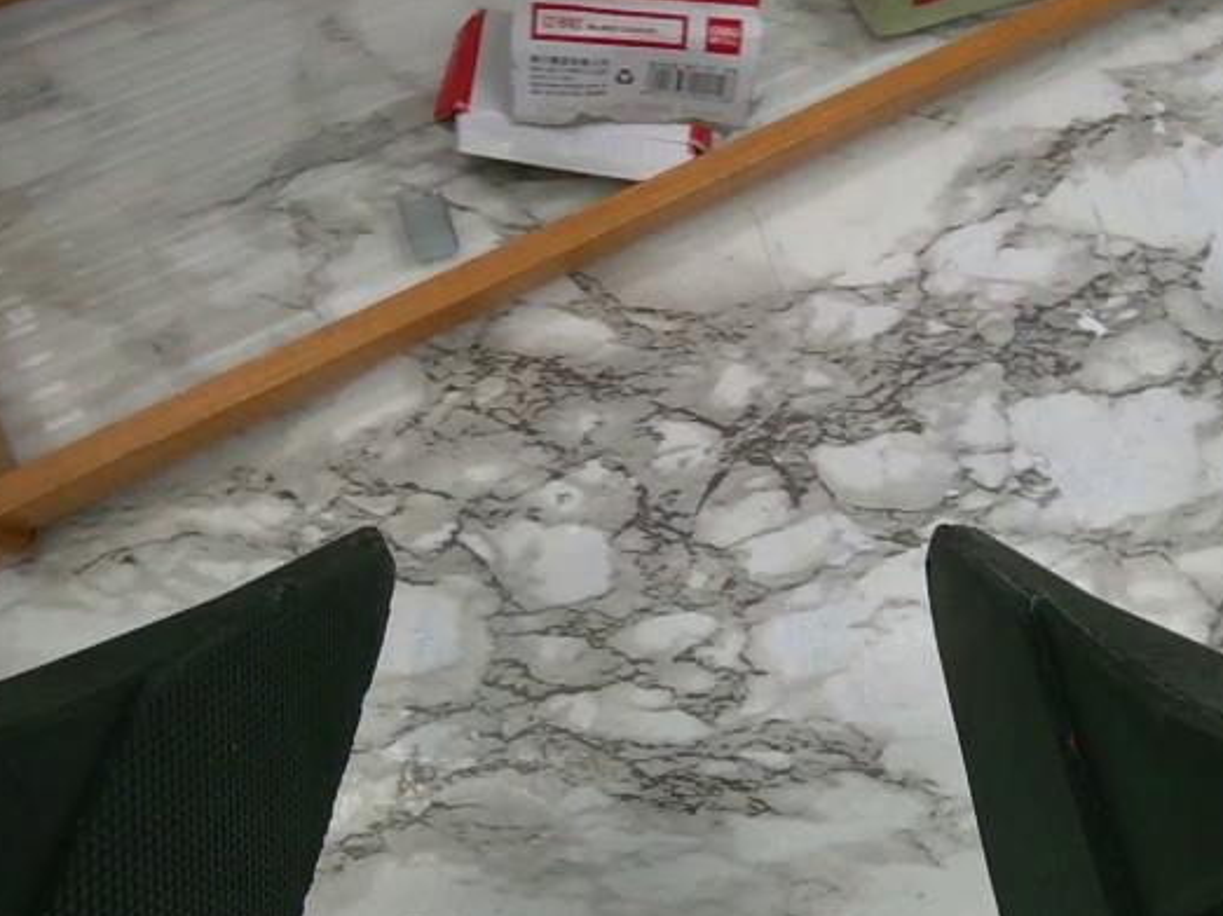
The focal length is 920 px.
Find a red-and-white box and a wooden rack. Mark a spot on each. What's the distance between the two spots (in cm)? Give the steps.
Red-and-white box: pixel (615, 45), depth ≈ 25.0 cm
Wooden rack: pixel (1, 502), depth ≈ 20.2 cm
Gap across the image ≈ 18.0 cm
Depth gap = 25.0 - 20.2 = 4.8 cm
Straight-line distance = √(gap across the image² + depth gap²) = √(18.0² + 4.8²) = 18.6 cm
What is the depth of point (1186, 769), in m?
0.073
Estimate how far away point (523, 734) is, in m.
0.222
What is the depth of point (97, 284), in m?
0.256
